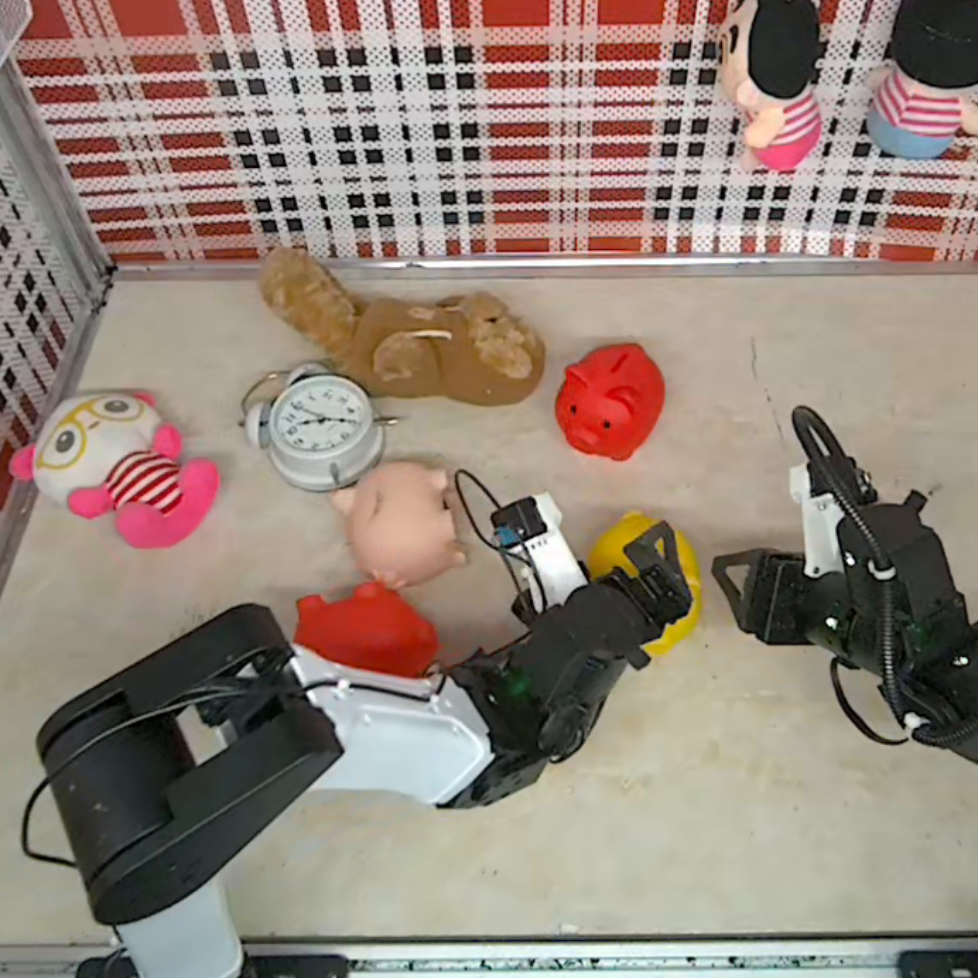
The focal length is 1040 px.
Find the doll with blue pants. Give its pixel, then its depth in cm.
(949, 40), 94.1 cm
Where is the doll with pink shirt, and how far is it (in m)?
(769, 38), 0.944 m
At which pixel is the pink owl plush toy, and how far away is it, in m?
(106, 447), 0.991 m
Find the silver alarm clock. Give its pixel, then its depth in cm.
(317, 426), 104.7 cm
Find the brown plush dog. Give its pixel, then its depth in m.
(461, 348), 1.040 m
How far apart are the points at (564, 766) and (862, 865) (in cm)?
25.0
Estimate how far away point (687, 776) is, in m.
0.86
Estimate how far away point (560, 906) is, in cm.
80.2
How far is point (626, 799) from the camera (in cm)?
85.3
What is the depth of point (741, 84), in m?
0.95
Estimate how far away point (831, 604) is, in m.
0.76
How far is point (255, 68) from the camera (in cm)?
107.2
